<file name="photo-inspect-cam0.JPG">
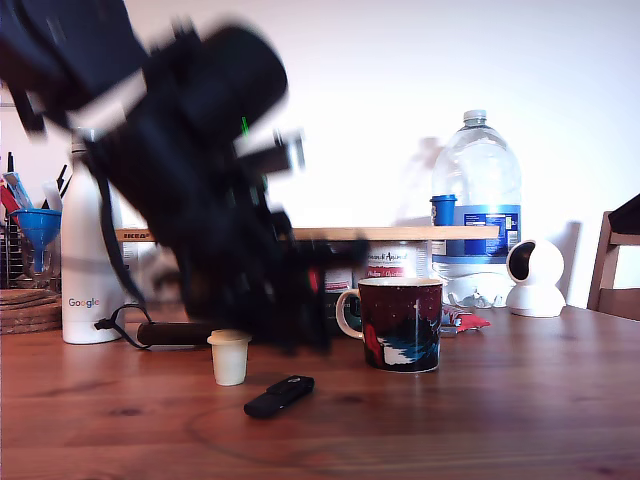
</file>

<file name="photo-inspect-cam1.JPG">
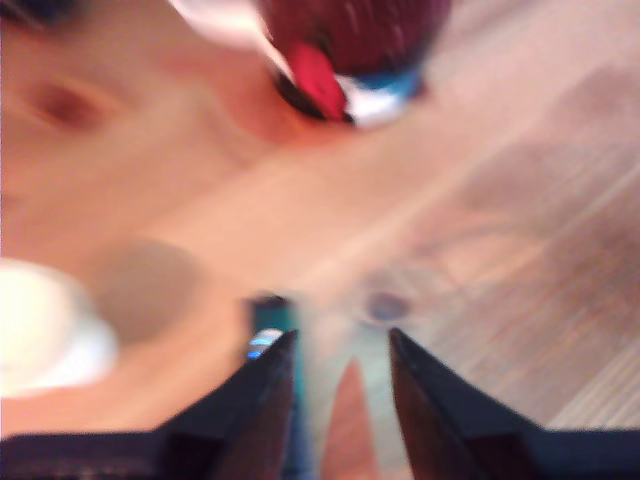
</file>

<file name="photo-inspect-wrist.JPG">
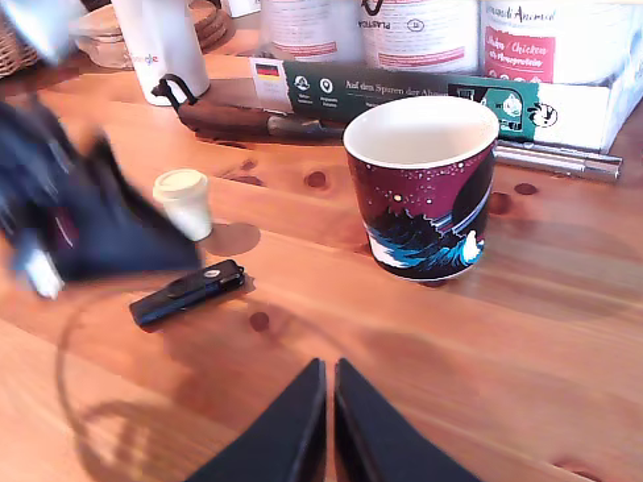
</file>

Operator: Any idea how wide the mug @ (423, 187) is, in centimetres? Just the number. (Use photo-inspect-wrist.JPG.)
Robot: 7.5
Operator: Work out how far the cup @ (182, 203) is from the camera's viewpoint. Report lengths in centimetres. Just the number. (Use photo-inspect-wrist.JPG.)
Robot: 40.3
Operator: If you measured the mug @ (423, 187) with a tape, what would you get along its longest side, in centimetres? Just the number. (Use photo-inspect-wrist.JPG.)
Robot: 11.0
